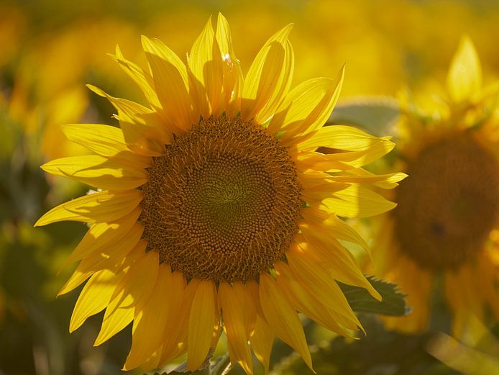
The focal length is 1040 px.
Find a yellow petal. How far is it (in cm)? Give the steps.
Location: (95, 208)
Endpoints: (34, 224), (141, 198)
Size in the image = sqrt((141 - 34)^2 + (224 - 198)^2) = 110 px
Actual size: about 6.5 cm
Depth = focal length * actual size / size in the image = 1040 * 6.5 / 110 = 61.5 cm
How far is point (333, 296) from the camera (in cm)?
62.4
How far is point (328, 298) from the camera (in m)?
0.625
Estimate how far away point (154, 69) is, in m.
0.610
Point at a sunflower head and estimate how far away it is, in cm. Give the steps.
Location: (220, 204)
Endpoints: (148, 368), (289, 26)
Size in the image = sqrt((289 - 148)^2 + (368 - 26)^2) = 370 px
Actual size: about 22.8 cm
Depth = focal length * actual size / size in the image = 1040 * 22.8 / 370 = 64.1 cm
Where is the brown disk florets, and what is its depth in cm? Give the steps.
Location: (221, 201)
Endpoints: (182, 273), (263, 129)
Size in the image = sqrt((263 - 182)^2 + (273 - 129)^2) = 165 px
Actual size: about 10.4 cm
Depth = focal length * actual size / size in the image = 1040 * 10.4 / 165 = 65.6 cm
